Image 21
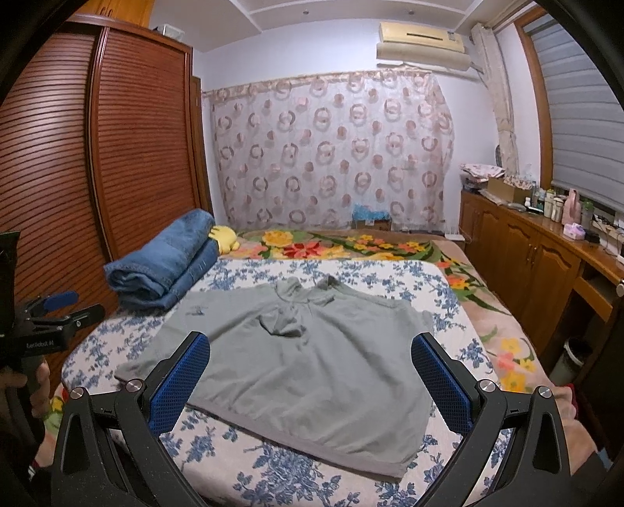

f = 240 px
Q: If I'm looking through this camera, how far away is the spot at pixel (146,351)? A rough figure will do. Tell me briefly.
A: Roughly 0.3 metres.
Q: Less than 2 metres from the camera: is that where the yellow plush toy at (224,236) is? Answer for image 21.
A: yep
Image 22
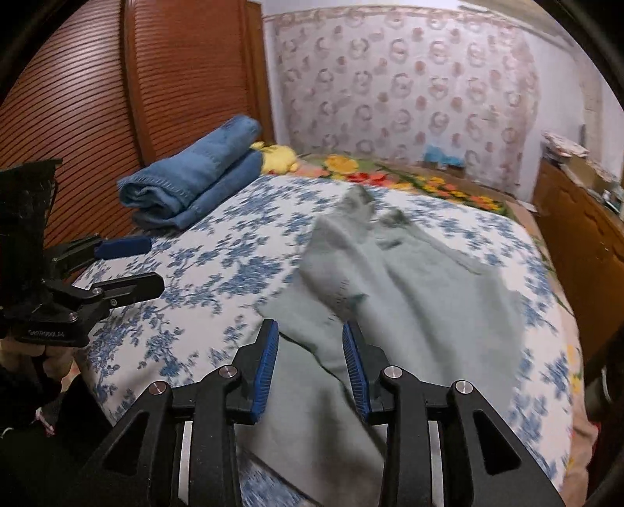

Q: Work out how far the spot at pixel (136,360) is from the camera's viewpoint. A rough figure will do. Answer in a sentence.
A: That's 0.2 metres.
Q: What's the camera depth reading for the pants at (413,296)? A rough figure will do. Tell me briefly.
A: Looks like 0.2 metres.
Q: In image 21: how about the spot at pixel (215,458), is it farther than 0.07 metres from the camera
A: yep
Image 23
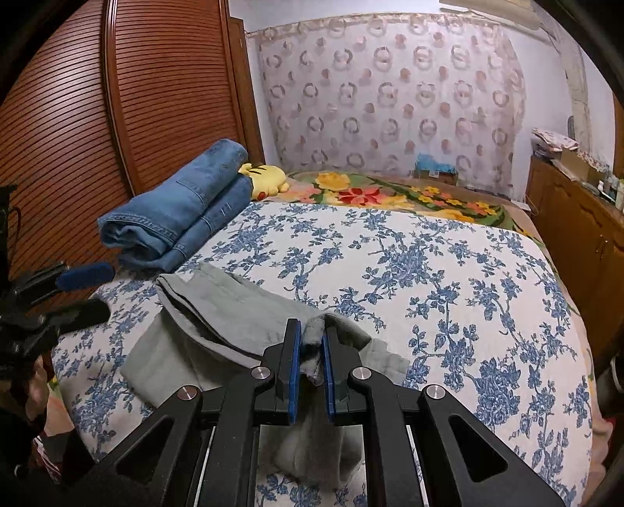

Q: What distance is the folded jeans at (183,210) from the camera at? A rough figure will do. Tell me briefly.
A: Somewhere near 0.3 metres.
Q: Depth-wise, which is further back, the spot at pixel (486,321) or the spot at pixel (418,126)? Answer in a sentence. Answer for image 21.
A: The spot at pixel (418,126) lies farther out.
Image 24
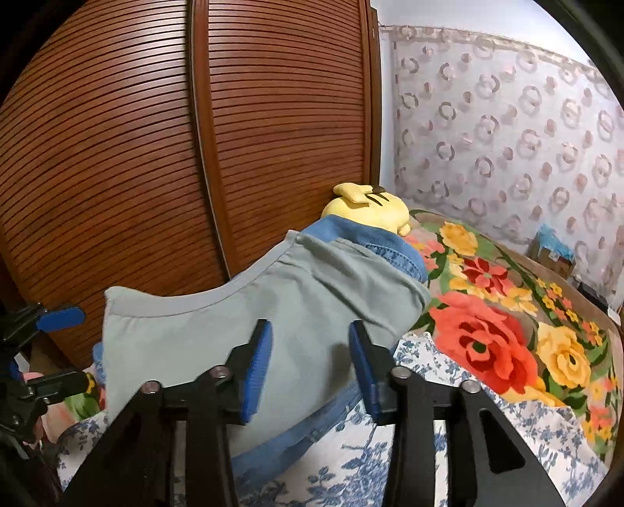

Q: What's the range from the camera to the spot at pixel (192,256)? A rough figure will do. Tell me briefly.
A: Roughly 0.7 metres from the viewpoint.
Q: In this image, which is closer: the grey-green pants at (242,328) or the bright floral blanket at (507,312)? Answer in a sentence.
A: The grey-green pants are nearer.
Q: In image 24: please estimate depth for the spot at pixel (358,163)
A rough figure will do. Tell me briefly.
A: Depth: 1.0 metres.
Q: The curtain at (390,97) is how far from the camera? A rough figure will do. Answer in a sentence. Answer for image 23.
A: It's roughly 1.4 metres from the lens.
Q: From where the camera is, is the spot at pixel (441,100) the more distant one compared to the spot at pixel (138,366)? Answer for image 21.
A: yep
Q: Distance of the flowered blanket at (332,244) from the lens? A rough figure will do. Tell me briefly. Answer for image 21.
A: About 1.3 metres.
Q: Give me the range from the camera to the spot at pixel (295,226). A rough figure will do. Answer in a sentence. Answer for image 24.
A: The camera is 0.9 metres from the spot at pixel (295,226).
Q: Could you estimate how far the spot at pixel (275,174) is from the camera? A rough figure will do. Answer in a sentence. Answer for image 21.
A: The camera is 2.1 metres from the spot at pixel (275,174).
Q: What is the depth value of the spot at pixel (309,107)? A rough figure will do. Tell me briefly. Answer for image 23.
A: Around 1.7 metres.
